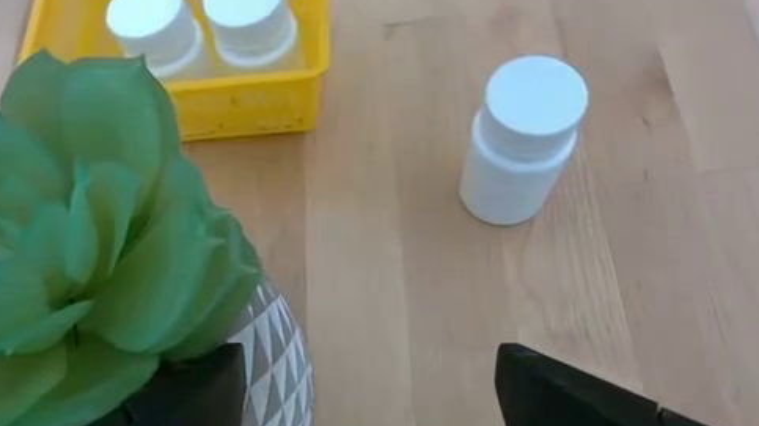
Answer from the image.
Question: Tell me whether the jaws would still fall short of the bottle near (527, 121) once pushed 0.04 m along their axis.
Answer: Yes

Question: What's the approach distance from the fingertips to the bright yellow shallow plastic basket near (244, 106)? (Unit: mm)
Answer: 162 mm

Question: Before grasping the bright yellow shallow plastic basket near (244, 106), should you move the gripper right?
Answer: No

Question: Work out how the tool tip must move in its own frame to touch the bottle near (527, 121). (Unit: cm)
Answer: 6.5 cm right, then 4.4 cm up, then 9.6 cm forward

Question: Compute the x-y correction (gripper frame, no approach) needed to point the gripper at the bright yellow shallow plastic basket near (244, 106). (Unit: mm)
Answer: 47 mm left, then 47 mm up

